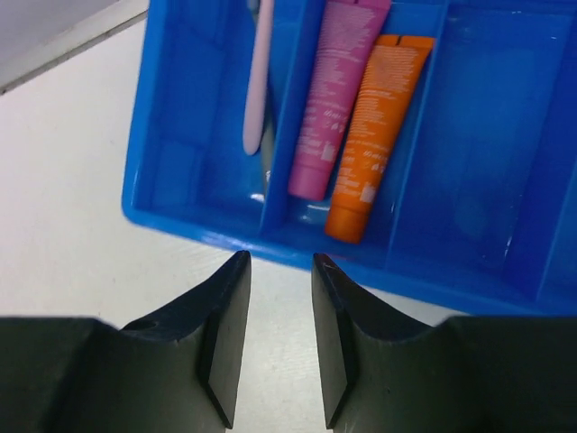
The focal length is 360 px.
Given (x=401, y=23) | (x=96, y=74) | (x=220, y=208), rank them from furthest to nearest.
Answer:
(x=96, y=74)
(x=220, y=208)
(x=401, y=23)

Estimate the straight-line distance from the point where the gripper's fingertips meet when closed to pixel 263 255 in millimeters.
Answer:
59

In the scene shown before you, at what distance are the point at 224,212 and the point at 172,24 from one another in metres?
0.138

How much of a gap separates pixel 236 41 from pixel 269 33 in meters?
0.075

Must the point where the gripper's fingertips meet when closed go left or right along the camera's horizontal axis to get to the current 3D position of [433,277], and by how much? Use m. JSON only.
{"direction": "right", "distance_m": 0.088}

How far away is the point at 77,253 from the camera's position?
348 mm

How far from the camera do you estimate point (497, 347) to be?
0.032 meters

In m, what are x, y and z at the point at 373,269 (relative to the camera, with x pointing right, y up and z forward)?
(0.047, -0.029, 0.194)

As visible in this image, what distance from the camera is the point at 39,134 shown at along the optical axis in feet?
1.152

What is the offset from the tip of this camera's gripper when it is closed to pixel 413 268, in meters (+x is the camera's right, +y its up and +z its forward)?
(0.081, -0.014, 0.070)

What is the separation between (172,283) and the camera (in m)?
0.322

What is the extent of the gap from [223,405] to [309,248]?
13.8 cm

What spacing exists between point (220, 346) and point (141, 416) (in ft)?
0.114

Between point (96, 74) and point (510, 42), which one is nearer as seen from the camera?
point (510, 42)

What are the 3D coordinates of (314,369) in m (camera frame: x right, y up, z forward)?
(0.023, -0.127, 0.292)

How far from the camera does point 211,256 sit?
0.310 meters

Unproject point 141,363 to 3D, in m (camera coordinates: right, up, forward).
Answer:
(-0.019, -0.019, 0.045)

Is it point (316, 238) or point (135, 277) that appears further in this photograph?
point (135, 277)

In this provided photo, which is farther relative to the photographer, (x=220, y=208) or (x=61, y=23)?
(x=61, y=23)

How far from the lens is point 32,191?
358 mm

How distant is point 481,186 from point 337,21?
0.155 m

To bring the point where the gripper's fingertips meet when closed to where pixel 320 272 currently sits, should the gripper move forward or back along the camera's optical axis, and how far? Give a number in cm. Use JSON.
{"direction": "back", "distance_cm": 3.3}

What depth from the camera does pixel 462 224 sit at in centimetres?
25.4

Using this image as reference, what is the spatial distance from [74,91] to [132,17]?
89 mm

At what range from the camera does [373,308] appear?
0.283 ft

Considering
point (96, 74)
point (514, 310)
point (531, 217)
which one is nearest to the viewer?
point (514, 310)

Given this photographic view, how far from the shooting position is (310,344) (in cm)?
29.2
